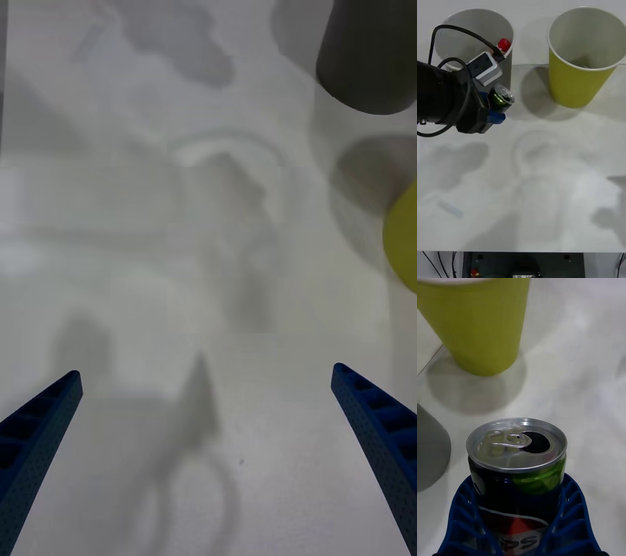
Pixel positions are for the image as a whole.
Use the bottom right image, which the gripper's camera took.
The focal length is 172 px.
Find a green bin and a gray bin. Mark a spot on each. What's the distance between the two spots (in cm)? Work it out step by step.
Green bin: pixel (478, 325), depth ≈ 23.6 cm
Gray bin: pixel (430, 448), depth ≈ 24.7 cm
Difference across the image ≈ 18.7 cm
Depth difference = 24.7 - 23.6 = 1.1 cm
Total distance = √(difference across the image² + depth difference²) = √(18.7² + 1.1²) = 18.7 cm
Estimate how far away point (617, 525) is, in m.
0.32
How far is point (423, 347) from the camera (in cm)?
41.0
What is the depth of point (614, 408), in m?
0.38
